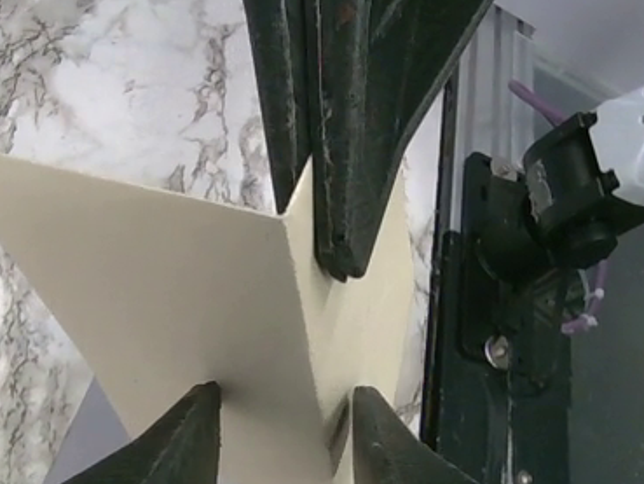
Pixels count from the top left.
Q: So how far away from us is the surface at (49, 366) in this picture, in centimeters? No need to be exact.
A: roughly 38 cm
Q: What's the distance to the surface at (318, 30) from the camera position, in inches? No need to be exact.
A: roughly 4 in
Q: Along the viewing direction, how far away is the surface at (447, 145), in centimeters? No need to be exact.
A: roughly 62 cm
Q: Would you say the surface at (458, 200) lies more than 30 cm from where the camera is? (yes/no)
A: yes
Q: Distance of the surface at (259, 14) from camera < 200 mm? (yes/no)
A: yes
